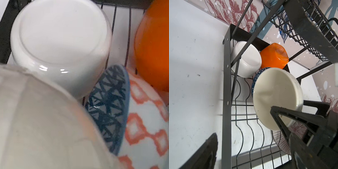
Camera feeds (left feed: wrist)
<question>How far is the spot at (75, 43) from me, looking through this camera?
A. 0.430 m
B. 0.106 m
C. 0.213 m</question>
<answer>C</answer>
<question>Judge whether the white bowl seen at (61, 41) lies more than 0.48 m away from the camera.
A. Yes
B. No</question>
<answer>B</answer>
<question>Estimate how far from the lens the spot at (167, 164) is.
A. 0.151 m
B. 0.086 m</question>
<answer>A</answer>
<question>Measure the straight-line distance from the white bowl seen at (61, 41) to the spot at (112, 122).
A. 0.496 m
B. 0.297 m
C. 0.107 m
D. 0.178 m</question>
<answer>C</answer>
<question>From where the camera is, is the spot at (74, 14) the more distant one compared to the spot at (141, 100)?
A. No
B. Yes</question>
<answer>B</answer>
<question>Is it the spot at (112, 122) or the spot at (78, 10) that's farther from the camera?
A. the spot at (78, 10)
B. the spot at (112, 122)</question>
<answer>A</answer>
<question>What's the z-distance of the spot at (162, 76) from the camera?
A. 0.249 m
B. 0.473 m
C. 0.131 m
D. 0.899 m</question>
<answer>A</answer>
